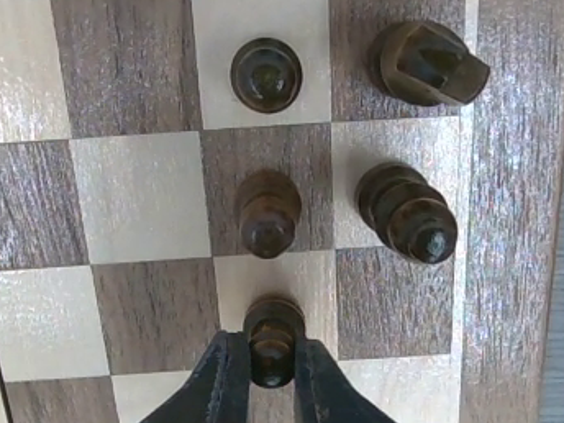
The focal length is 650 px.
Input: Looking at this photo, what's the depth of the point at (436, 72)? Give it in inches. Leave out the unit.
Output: 4.4
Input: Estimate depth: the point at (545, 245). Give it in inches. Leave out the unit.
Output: 6.2
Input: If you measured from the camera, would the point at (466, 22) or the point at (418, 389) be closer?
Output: point at (466, 22)
